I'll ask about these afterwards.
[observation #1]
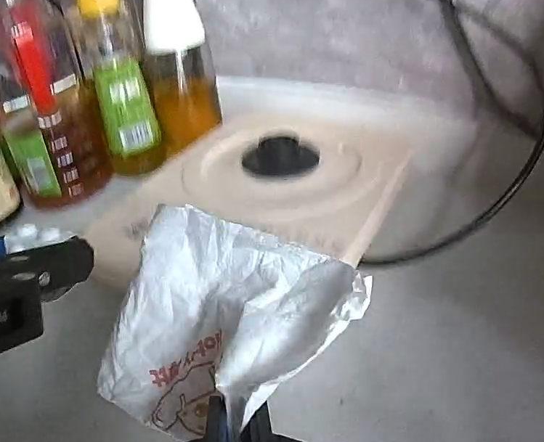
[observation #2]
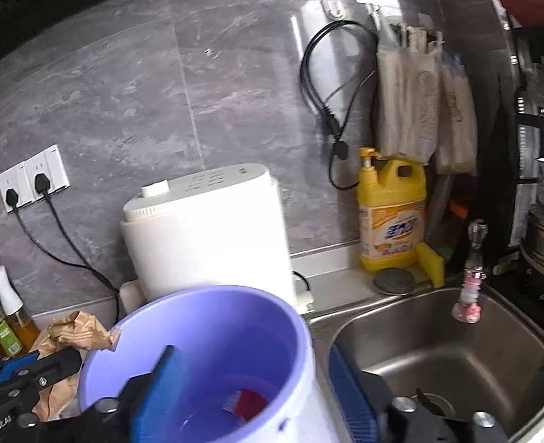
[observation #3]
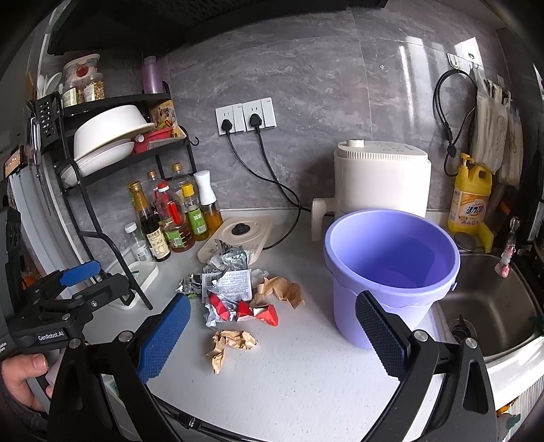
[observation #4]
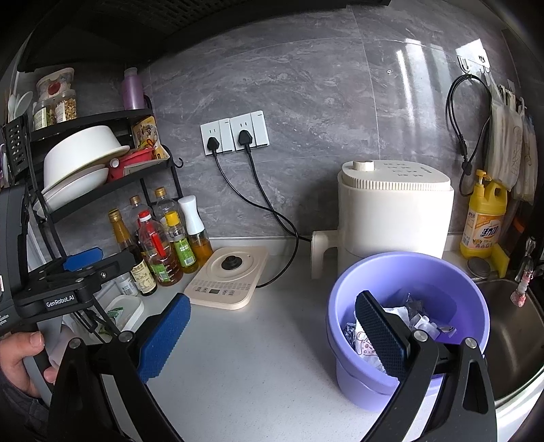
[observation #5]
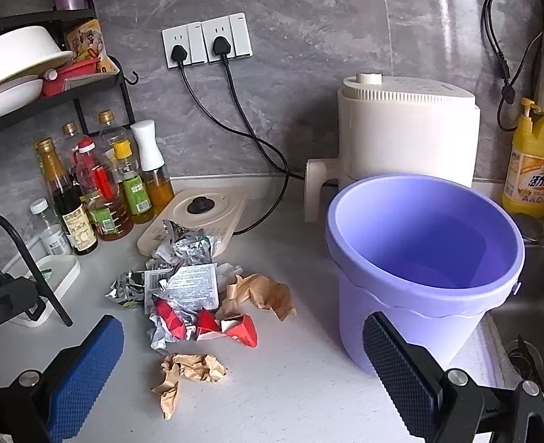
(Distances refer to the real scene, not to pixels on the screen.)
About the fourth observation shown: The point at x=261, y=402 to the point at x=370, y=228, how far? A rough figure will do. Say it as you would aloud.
Thirty-one centimetres.
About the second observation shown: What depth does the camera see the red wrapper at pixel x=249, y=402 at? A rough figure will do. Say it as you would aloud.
Twenty-nine centimetres.
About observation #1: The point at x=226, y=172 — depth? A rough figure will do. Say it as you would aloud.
Thirty-two centimetres.
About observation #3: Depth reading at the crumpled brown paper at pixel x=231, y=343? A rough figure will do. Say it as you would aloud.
Thirty-one centimetres.
